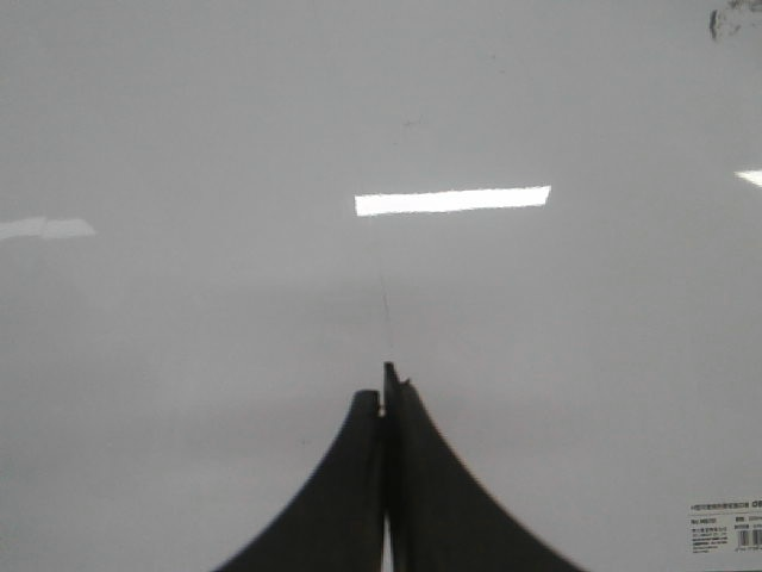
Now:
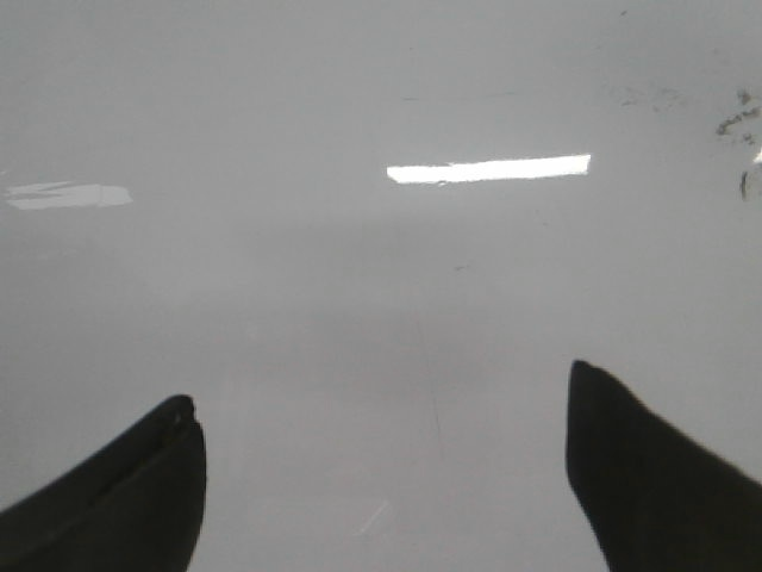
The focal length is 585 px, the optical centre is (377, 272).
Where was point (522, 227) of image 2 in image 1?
[477, 73]
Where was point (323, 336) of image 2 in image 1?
[257, 203]
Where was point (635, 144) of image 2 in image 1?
out of view
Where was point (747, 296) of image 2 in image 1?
[721, 143]
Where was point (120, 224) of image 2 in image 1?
[27, 86]
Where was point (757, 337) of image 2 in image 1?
[735, 187]
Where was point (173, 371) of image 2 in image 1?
[83, 250]
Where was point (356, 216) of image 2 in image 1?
[294, 66]
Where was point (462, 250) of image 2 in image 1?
[413, 101]
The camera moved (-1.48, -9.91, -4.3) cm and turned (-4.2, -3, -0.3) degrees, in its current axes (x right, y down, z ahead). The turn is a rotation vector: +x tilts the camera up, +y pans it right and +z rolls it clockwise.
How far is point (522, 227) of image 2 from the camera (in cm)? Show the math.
Match in image 1: (477, 73)
Lens distortion: small
Corrected for the turn = (477, 73) rotated by (4.2, 3, 0.3) degrees = (513, 22)
Shift in y = 22 - 227 = -205 px
Pixels from centre = 22 - 272 = -250 px
Depth = (focal length × move down - pixels from centre × move ahead) / shift = (585 × (-9.91) - (-250) × (-4.3)) / (-205) = (-5797.35 - 1075) / (-205) = -6872.35 / (-205) = 33.5 cm
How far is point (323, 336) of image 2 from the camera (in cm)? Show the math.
Match in image 1: (257, 203)
Lens distortion: small
Corrected for the turn = (257, 203) rotated by (4.2, 3, 0.3) degrees = (288, 159)
Shift in y = 159 - 336 = -177 px
Pixels from centre = 159 - 272 = -113 px
Depth = (focal length × move down - pixels from centre × move ahead) / shift = (585 × (-9.91) - (-113) × (-4.3)) / (-177) = (-5797.35 - 485.9) / (-177) = -6283.25 / (-177) = 35.5 cm
